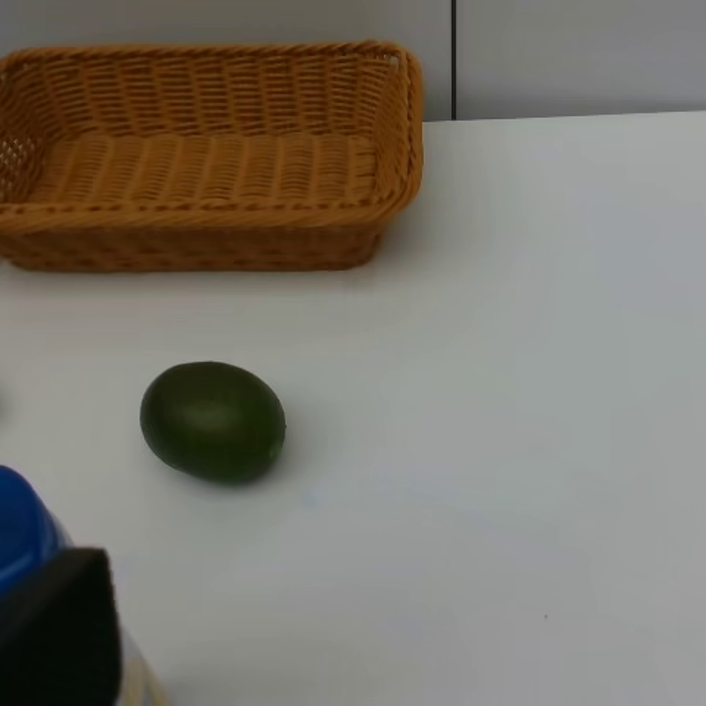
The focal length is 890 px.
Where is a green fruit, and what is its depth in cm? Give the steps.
Pixel: (211, 418)
Endpoints: (145, 398), (282, 443)
Size in the image = √((282 − 145)² + (443 − 398)²) = 144 px
True size ≈ 7.0 cm
Distance from the camera = focal length × true size ÷ size in the image = 890 × 7.0 ÷ 144 = 43.3 cm
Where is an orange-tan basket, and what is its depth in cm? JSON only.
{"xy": [103, 158], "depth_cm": 65.8}
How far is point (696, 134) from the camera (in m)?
0.665
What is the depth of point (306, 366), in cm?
51.3
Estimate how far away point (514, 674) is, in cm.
39.0
